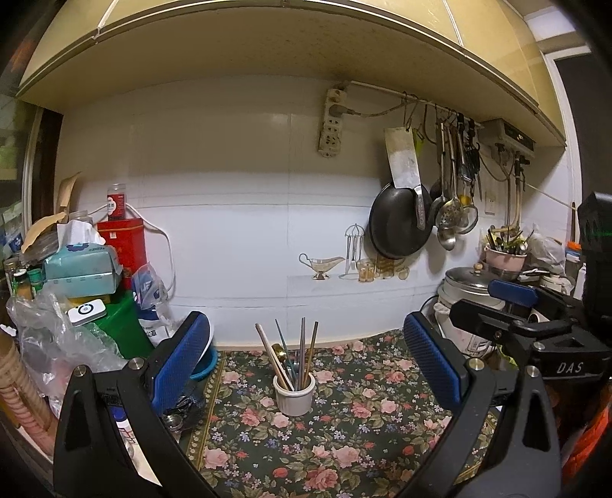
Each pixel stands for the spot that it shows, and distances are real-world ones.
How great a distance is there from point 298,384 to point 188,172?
0.604 metres

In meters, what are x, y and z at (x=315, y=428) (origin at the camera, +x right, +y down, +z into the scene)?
(0.020, 0.403, 0.411)

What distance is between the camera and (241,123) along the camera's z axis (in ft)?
1.825

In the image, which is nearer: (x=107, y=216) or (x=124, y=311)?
(x=124, y=311)

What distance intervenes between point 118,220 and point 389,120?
0.843m

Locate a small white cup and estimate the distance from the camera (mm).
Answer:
[295,395], 422 mm

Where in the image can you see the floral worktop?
[344,441]

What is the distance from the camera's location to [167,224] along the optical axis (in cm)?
57.1

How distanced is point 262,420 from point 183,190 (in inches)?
24.03

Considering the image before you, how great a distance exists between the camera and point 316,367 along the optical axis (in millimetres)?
635

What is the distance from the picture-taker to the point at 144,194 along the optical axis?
0.541 metres

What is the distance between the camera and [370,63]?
0.442 metres

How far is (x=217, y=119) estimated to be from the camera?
541mm

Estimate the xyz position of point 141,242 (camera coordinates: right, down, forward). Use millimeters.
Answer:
(-465, -12, 545)

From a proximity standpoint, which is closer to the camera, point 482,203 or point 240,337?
point 240,337

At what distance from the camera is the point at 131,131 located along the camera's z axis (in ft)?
1.605

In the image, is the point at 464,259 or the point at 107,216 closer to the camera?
the point at 107,216

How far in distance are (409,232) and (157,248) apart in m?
0.725

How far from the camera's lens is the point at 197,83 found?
50.3 centimetres
